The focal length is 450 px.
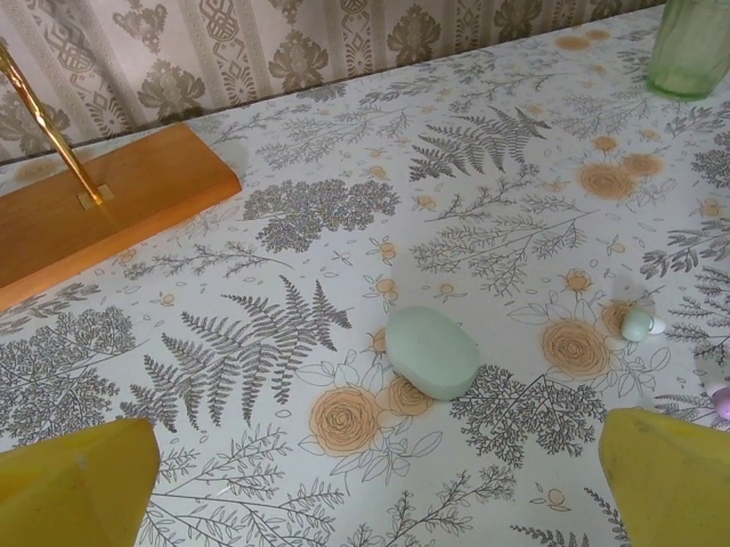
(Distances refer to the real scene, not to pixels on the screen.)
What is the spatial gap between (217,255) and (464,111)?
28.9cm

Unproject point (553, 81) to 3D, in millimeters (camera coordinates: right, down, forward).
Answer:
(203, -212, 485)

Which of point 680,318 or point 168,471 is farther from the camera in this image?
point 680,318

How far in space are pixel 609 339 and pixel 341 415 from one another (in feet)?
0.567

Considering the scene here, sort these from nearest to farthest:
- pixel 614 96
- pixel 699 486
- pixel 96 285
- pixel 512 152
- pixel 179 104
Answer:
pixel 699 486
pixel 96 285
pixel 512 152
pixel 614 96
pixel 179 104

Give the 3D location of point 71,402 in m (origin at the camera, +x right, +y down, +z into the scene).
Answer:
(-0.185, 0.080, 0.273)

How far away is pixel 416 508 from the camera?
0.731 feet

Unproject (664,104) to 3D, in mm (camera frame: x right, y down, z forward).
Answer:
(297, -171, 442)

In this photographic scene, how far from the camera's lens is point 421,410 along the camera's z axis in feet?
0.839

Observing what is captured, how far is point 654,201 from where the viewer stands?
35.4 cm

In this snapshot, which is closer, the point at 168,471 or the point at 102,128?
the point at 168,471

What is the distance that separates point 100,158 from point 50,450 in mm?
419

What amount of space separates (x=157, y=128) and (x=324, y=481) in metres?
0.414

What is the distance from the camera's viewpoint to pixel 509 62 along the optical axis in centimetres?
51.8

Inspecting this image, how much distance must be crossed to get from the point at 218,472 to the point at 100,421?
0.277 feet

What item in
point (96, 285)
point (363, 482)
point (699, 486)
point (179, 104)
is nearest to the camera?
point (699, 486)

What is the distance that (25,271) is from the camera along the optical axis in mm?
324

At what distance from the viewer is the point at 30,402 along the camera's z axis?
27.5 cm

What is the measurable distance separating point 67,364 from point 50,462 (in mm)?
270

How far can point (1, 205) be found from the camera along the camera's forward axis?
0.377 metres

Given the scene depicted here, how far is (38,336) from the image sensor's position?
1.008 ft

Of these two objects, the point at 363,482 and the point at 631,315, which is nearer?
the point at 363,482

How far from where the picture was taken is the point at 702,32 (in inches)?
15.35
